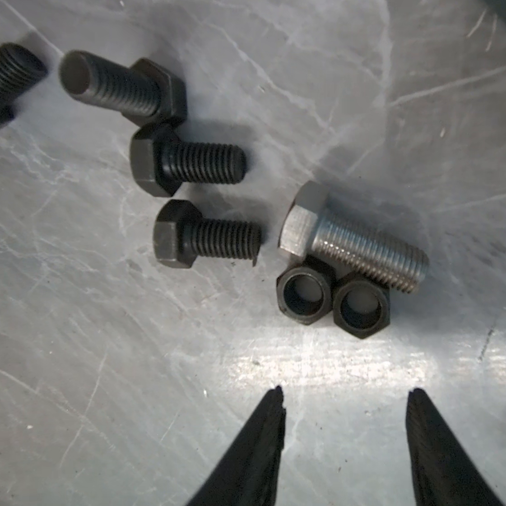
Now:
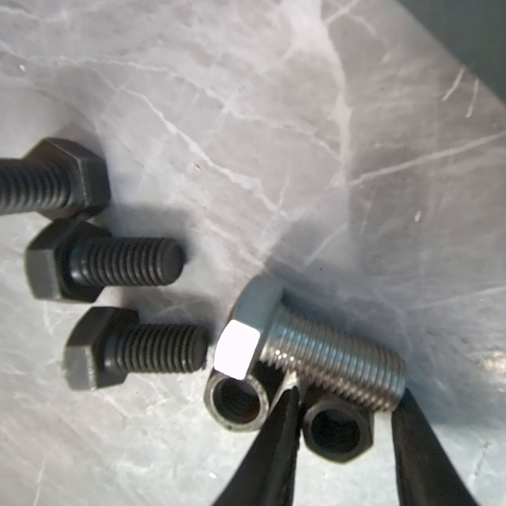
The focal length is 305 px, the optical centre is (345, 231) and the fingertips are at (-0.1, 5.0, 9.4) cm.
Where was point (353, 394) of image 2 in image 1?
[384, 277]
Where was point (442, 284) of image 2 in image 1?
[459, 191]
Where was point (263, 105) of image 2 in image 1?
[321, 38]
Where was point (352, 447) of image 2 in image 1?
[373, 323]
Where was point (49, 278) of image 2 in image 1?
[148, 163]
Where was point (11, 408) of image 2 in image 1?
[82, 302]
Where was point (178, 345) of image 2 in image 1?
[241, 236]
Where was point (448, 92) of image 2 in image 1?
[472, 30]
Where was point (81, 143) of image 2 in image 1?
[166, 67]
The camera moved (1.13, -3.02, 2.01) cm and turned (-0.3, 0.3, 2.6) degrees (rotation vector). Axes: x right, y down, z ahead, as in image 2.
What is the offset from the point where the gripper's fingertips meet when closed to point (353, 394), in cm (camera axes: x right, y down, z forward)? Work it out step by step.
In image 1: (384, 277)
Lens distortion: small
Without the rotation = (384, 277) rotated by (0.3, -0.3, -2.6) degrees = (384, 274)
Disparity in y = 274 - 394 = -120 px
Pixels from centre = 274 - 231 = 43 px
Depth = (focal length * move down - pixels from centre * move ahead) / disparity = (305 * (-3.02) - 43 * 2.01) / (-120) = (-921.1 - 86.43) / (-120) = -1007.53 / (-120) = 8.4 cm
Right of the camera: about 0.2 cm
Down from the camera: about 4.2 cm
From the fingertips = (right, down, depth) - fingertips = (0.2, 4.2, 8.4) - (-0.1, 5.0, 9.4) = (0.3, -0.8, -1.0) cm
Is that point where the fingertips would close? maybe
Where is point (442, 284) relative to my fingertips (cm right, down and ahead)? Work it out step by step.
In image 1: (459, 191)
Lens distortion: small
Without the rotation = (459, 191) rotated by (0.3, -0.3, -2.6) degrees = (455, 184)
Disparity in y = 184 - 284 = -100 px
Pixels from centre = 184 - 231 = -47 px
Depth = (focal length * move down - pixels from centre * move ahead) / disparity = (305 * (-3.02) - (-47) * 2.01) / (-100) = (-921.1 - (-94.47)) / (-100) = -826.63 / (-100) = 8.3 cm
Right of the camera = (x - centre x) * depth / focal length = (442 - 345) * 8.3 / 305 = 2.6 cm
Down from the camera = (y - centre y) * depth / focal length = (284 - 231) * 8.3 / 305 = 1.4 cm
From the fingertips = (right, down, depth) - fingertips = (2.6, 1.4, 8.3) - (-0.1, 5.0, 9.4) = (2.7, -3.6, -1.1) cm
Is that point where the fingertips would close? no
